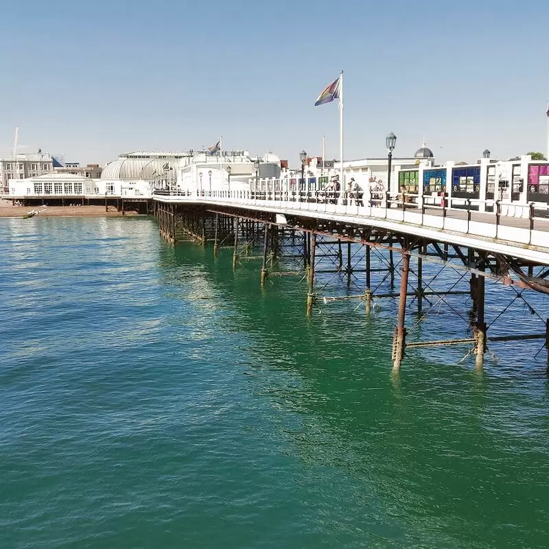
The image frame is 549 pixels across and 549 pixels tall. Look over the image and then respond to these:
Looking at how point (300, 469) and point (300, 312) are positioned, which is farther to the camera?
point (300, 312)

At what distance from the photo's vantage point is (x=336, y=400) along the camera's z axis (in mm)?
18812

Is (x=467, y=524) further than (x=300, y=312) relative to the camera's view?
No

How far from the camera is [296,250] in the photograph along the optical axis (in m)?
59.7

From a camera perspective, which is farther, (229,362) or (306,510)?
(229,362)

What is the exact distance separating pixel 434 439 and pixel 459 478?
1.95m

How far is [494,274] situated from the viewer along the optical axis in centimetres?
1736

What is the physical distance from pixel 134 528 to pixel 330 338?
14309mm

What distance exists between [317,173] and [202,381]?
147 feet

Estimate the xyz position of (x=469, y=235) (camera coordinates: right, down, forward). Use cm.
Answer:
(527, -105, 1653)

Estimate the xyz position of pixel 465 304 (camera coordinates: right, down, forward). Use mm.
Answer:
(9830, 1535, 31391)

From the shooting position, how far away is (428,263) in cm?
4903

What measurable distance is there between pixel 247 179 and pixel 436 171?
147ft

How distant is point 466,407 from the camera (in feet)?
58.4

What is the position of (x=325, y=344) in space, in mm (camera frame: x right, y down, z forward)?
(2064, 2840, 24641)

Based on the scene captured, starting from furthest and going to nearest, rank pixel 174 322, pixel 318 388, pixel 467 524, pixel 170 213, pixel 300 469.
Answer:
pixel 170 213
pixel 174 322
pixel 318 388
pixel 300 469
pixel 467 524

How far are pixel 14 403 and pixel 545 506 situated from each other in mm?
14956

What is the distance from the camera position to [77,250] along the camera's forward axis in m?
60.1

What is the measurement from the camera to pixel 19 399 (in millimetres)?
19156

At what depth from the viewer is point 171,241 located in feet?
207

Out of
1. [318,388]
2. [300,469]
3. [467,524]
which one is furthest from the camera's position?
[318,388]

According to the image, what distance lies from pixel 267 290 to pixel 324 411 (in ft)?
62.6

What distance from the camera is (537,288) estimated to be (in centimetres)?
1510
